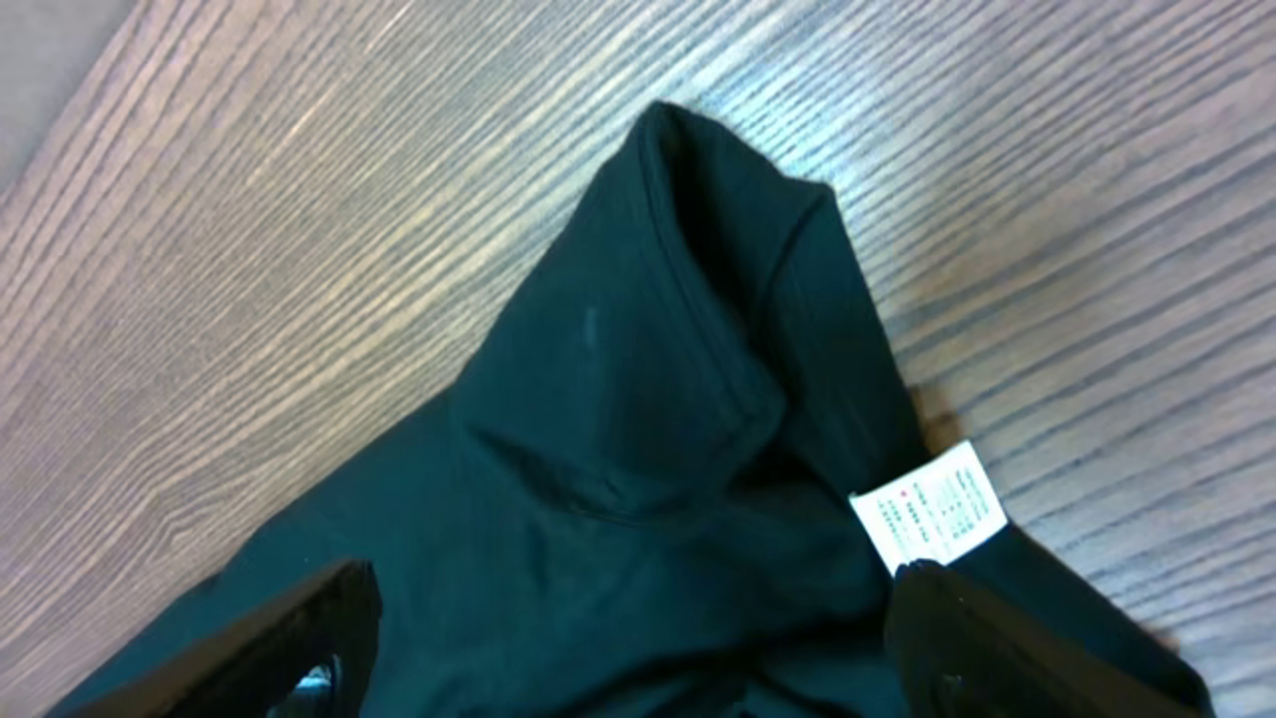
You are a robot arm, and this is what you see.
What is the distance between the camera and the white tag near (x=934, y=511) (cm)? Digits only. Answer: 17.7
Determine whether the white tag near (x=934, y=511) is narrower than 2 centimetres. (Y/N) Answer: N
